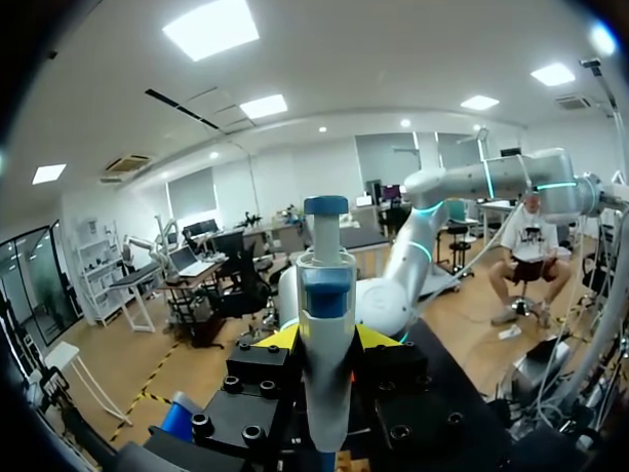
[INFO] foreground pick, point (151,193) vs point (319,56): point (319,56)
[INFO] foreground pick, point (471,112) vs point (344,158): point (471,112)
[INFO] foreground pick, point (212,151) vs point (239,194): point (212,151)
